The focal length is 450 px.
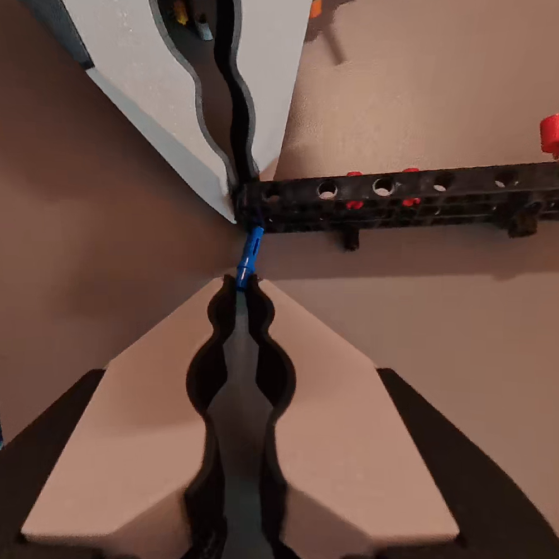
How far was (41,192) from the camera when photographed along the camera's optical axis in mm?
177

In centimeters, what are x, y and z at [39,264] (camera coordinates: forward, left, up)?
(16.7, 9.3, 0.5)

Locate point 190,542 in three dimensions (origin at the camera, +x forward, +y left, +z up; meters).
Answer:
(0.068, 0.015, -0.043)

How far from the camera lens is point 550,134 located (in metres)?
0.140

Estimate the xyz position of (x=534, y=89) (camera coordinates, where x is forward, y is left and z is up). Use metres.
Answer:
(0.168, -0.084, 0.062)

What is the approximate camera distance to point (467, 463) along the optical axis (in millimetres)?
74

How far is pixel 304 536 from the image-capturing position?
6.8 centimetres

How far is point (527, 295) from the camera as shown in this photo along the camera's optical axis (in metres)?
0.146

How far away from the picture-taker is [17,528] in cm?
5.7

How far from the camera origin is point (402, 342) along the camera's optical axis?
146mm

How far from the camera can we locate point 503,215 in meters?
0.146

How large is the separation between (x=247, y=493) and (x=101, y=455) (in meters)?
0.078

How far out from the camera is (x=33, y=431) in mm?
73
